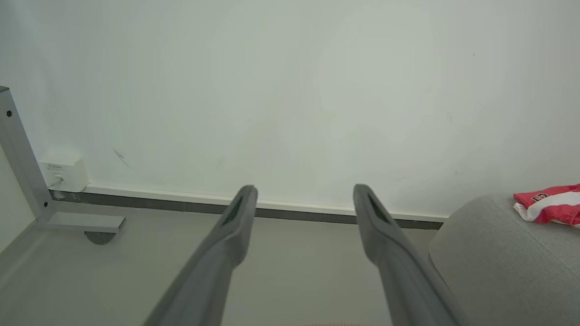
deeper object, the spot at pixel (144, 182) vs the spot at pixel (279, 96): The spot at pixel (144, 182).
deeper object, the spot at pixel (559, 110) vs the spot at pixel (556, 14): The spot at pixel (559, 110).
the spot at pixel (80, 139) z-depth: 626 mm.
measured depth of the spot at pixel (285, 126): 649 mm.
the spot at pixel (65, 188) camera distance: 640 mm.
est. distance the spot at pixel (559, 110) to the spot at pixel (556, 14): 301 mm.
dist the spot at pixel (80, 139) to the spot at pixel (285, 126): 535 mm.
